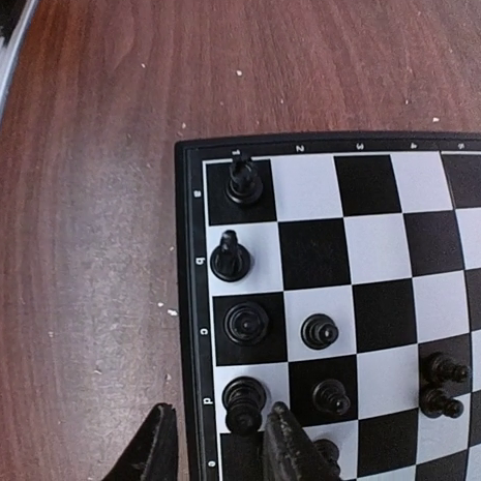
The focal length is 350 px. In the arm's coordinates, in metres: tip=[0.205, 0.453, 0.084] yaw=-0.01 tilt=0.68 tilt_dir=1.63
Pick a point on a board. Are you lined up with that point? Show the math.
Board: at (396, 235)
Spot straight below the gripper: (225, 392)
Gap right in the image ≈ 0.082 m
Gap up in the image ≈ 0.065 m
Image right, in the arm's axes = (cos(yaw), sin(yaw)) = (cos(-0.01), sin(-0.01)) = (1.000, -0.010)
Image up, in the arm's axes = (-sin(yaw), cos(yaw)) = (0.010, 1.000)
Move = gap right × image right + gap up × image up = 0.082 × (1.000, -0.010) + 0.065 × (0.010, 1.000) = (0.083, 0.064) m
Goal = tip + move = (0.205, 0.453) + (0.083, 0.064) = (0.288, 0.517) m
Length of the move = √(0.083² + 0.064²) = 0.105 m
Lined up (within 0.02 m)? 0.105 ≥ 0.02, so no
